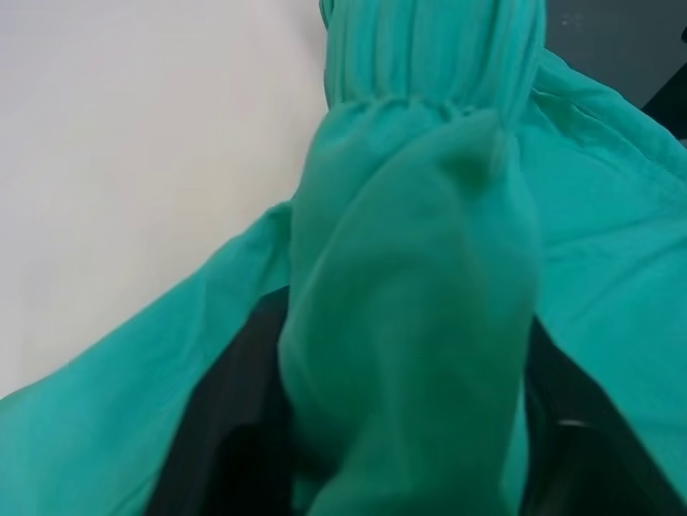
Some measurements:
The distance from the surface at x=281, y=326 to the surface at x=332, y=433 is 0.7 in.
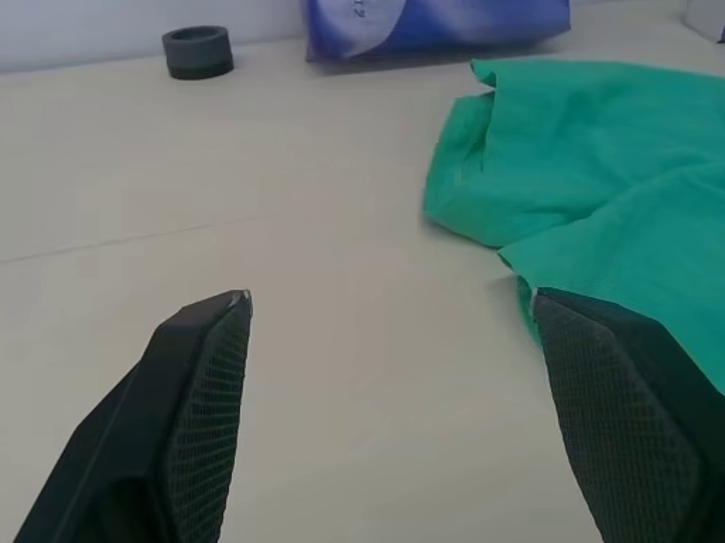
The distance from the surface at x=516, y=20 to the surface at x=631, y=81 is 7.3 in.
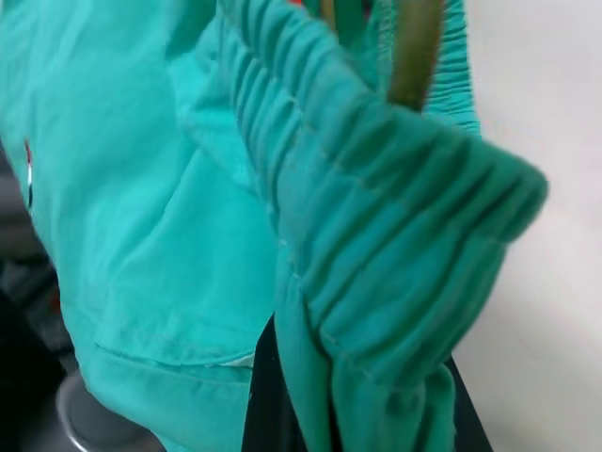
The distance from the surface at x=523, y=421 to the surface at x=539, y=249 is 3.0 in.
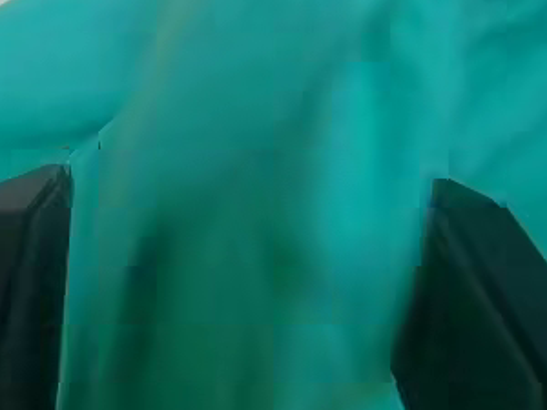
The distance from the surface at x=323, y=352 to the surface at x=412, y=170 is 0.9 in.
